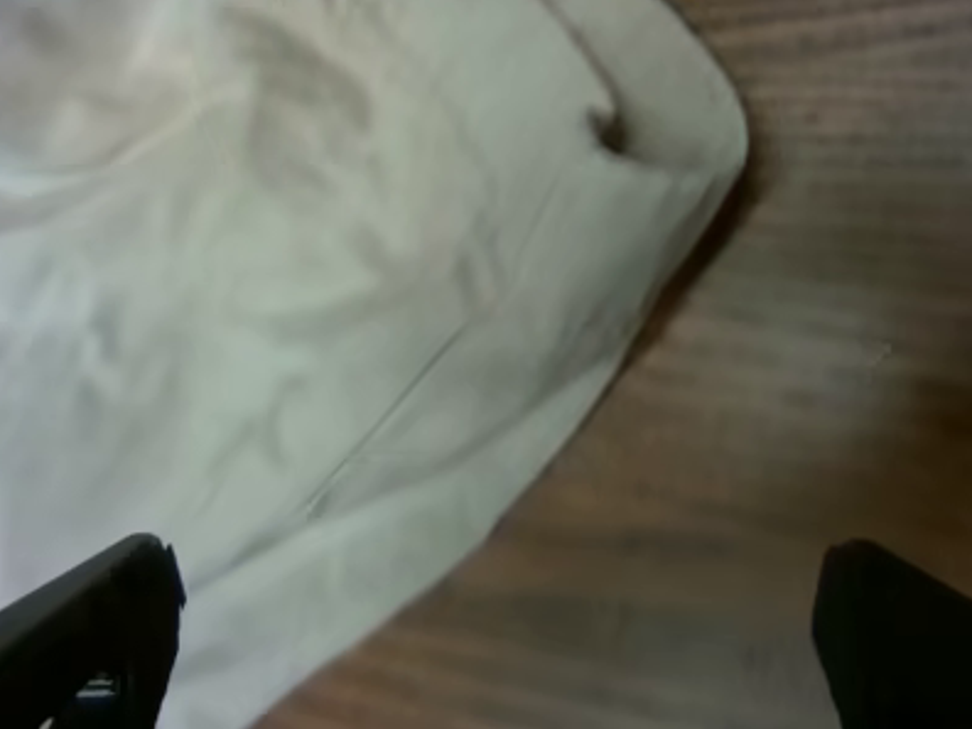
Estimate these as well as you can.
Query: How much further along its pointing direction must the tool tip go to reach the level of the cloth near column 200, row 246?
[1] 10.5 cm [2] 3.1 cm [3] 1.7 cm [4] 5.7 cm
Result: 1
Query: What left-right and up-down translation of the end effector aligns it with the cloth near column 200, row 246, leaving depth alone?
[1] left 7.1 cm; up 0.1 cm [2] right 7.1 cm; up 0.1 cm
Result: 1
